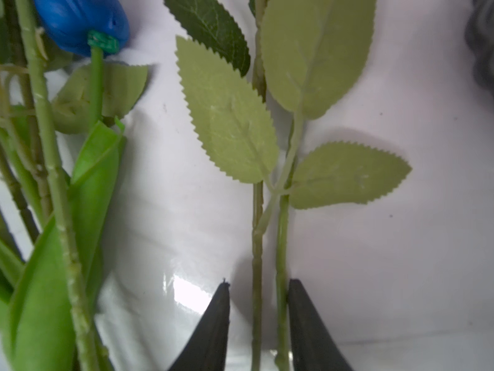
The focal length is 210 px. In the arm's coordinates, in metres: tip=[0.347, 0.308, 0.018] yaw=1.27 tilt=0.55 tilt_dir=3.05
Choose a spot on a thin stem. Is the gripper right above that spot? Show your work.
Thin stem: at (76, 284)
Spot straight below the gripper: (258, 297)
Offset right in the picture ~ -0.066 m
Offset up in the picture ~ 0.011 m
Picture right, in the arm's axes = (cos(yaw), sin(yaw)) = (cos(1.27), sin(1.27)) = (0.296, 0.955)
Picture up, in the arm's axes = (-sin(yaw), cos(yaw)) = (-0.955, 0.296)
Move = offset right * picture right + offset up * picture up = -0.066 * (0.296, 0.955) + 0.011 * (-0.955, 0.296) = (-0.030, -0.060) m
Goal = tip + move = (0.347, 0.308) + (-0.030, -0.060) = (0.317, 0.248) m
Length of the move = sqrt((-0.030)**2 + (-0.060)**2) = 0.067 m
Lined up (within 0.02 m)? 0.067 >= 0.02, so no
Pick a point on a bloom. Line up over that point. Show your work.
Bloom: at (68, 17)
Spot straight below the gripper: (258, 297)
Offset right in the picture ~ -0.075 m
Offset up in the picture ~ 0.111 m
Picture right, in the arm's axes = (cos(yaw), sin(yaw)) = (cos(1.27), sin(1.27)) = (0.296, 0.955)
Picture up, in the arm's axes = (-sin(yaw), cos(yaw)) = (-0.955, 0.296)
Move = offset right * picture right + offset up * picture up = -0.075 * (0.296, 0.955) + 0.111 * (-0.955, 0.296) = (-0.128, -0.039) m
Goal = tip + move = (0.347, 0.308) + (-0.128, -0.039) = (0.219, 0.269) m
Length of the move = sqrt((-0.128)**2 + (-0.039)**2) = 0.134 m
Lined up before the move (within 0.02 m)? 0.134 >= 0.02, so no
